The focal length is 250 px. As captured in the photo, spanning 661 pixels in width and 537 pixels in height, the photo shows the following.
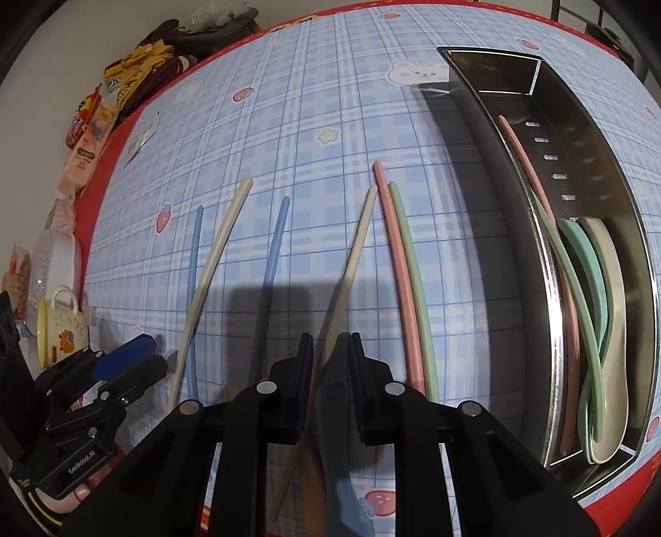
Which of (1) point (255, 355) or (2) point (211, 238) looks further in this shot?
(2) point (211, 238)

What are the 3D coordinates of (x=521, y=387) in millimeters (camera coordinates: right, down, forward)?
(103, 61, 98)

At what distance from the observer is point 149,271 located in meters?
0.200

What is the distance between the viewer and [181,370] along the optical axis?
16.5cm

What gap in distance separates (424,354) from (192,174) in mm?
245

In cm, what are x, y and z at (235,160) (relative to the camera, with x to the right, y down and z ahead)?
(-8.0, -9.8, 19.2)

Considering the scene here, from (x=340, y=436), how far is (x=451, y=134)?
0.200 metres

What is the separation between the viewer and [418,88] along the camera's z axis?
15.4cm

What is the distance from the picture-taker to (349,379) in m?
0.130

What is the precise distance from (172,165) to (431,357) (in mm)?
303

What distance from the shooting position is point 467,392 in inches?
4.24

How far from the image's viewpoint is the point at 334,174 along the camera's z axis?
0.158 m

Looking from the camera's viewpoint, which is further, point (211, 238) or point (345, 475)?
point (211, 238)

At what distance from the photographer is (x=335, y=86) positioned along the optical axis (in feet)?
0.586

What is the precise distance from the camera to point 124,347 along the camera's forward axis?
0.428 ft

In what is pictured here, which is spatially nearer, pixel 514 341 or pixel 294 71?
pixel 514 341

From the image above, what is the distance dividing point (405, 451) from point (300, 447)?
99 millimetres
